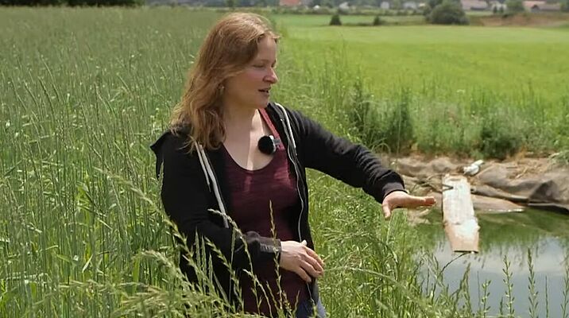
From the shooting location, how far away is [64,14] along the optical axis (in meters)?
17.3

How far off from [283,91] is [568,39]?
69.3 ft

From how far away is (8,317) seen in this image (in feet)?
7.88

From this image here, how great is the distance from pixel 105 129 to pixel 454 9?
1573 inches

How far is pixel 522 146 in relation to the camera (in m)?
10.2

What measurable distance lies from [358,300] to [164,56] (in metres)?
4.26

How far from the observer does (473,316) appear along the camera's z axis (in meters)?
1.96

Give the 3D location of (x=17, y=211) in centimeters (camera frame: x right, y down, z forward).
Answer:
(-65, 13, 221)

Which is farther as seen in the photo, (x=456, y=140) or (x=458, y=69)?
(x=458, y=69)

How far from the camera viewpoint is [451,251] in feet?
23.1

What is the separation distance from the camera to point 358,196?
4.79m

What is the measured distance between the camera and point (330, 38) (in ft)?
82.5

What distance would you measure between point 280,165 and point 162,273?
499 mm

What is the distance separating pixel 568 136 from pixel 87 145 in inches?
303

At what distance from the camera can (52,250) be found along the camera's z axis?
258cm

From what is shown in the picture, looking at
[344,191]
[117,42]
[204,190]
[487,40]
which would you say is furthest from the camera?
[487,40]

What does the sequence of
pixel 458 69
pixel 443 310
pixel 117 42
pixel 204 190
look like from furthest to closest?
pixel 458 69 > pixel 117 42 > pixel 204 190 > pixel 443 310

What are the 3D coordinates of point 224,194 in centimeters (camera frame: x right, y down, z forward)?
(-16, 9, 241)

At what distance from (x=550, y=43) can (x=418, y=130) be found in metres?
14.5

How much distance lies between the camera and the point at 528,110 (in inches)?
435

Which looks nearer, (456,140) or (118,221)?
(118,221)

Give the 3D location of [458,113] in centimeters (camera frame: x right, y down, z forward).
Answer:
(218, -57, 1128)

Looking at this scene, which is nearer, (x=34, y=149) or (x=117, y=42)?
(x=34, y=149)
